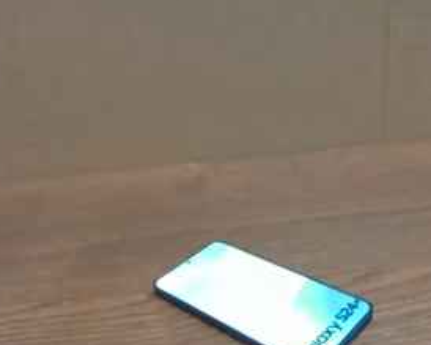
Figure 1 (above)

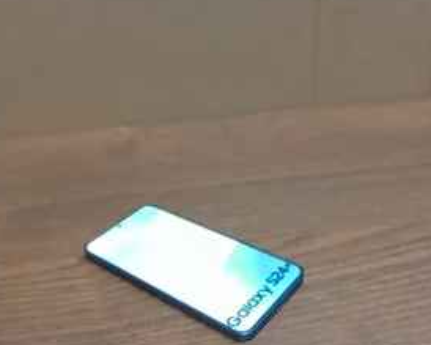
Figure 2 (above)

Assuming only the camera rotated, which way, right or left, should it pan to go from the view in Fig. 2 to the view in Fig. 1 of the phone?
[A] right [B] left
B
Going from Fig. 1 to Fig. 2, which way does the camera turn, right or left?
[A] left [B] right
B
